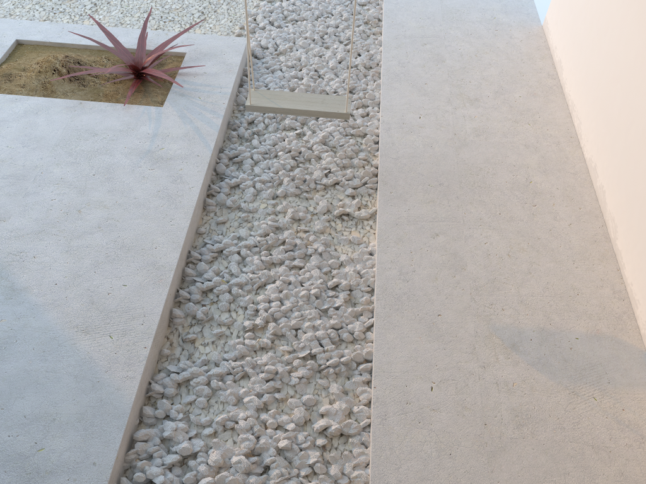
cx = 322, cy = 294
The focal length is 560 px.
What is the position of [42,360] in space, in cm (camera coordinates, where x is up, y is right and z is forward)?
(-24, -101, 201)

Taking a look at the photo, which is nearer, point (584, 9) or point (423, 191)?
point (423, 191)

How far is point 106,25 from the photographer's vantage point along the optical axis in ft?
12.0

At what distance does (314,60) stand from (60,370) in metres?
2.42

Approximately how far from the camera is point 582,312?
91.0 inches

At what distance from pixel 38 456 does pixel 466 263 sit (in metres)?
1.80

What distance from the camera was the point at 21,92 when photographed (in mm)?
2988

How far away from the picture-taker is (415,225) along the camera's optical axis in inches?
102

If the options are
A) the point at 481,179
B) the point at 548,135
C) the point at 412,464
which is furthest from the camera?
the point at 548,135

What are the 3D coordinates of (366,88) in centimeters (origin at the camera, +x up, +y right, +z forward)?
(121, 25, 328)

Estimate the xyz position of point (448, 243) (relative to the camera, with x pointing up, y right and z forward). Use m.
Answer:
(0.23, 0.57, 2.52)

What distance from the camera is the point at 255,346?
2.19 m

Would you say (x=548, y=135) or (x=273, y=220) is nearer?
(x=273, y=220)

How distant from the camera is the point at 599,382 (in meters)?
2.11

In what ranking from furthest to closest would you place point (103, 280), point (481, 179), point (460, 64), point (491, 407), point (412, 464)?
point (460, 64) → point (481, 179) → point (103, 280) → point (491, 407) → point (412, 464)

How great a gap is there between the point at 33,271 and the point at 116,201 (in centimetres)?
48

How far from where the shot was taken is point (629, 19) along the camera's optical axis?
2.58 meters

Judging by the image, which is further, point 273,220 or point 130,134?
point 130,134

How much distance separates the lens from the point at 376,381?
6.81ft

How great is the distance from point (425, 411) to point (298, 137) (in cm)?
171

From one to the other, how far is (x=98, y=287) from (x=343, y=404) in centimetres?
108

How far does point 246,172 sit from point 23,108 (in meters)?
1.23

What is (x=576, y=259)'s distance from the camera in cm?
249
